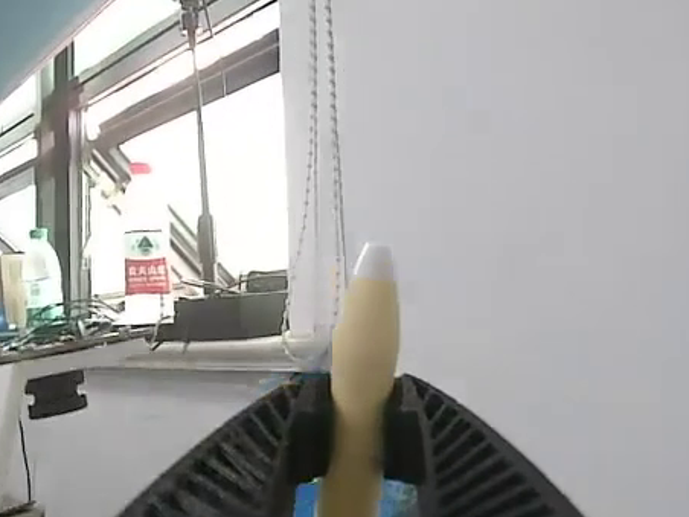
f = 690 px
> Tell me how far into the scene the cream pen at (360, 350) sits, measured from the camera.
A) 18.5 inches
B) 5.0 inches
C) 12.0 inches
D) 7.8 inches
B
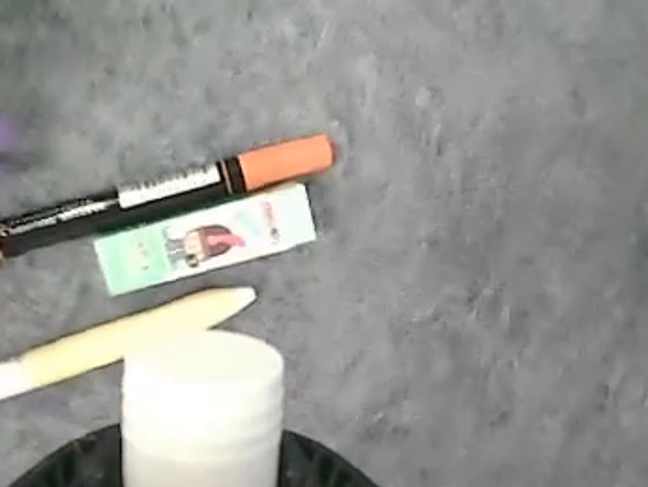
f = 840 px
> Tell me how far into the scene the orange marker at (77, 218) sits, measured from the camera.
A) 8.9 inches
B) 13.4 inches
A
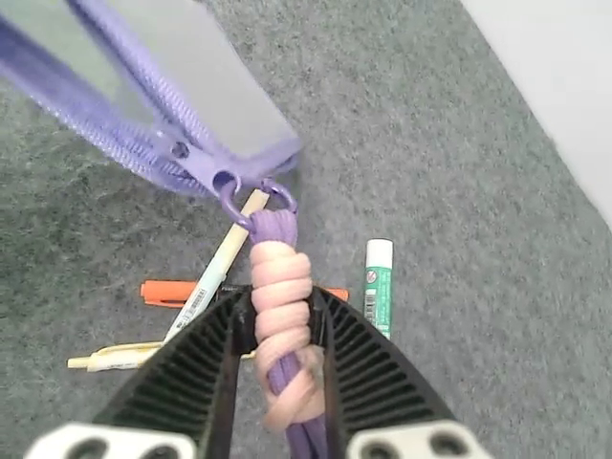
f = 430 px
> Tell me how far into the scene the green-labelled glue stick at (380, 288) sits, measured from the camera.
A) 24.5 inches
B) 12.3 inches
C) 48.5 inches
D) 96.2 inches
B
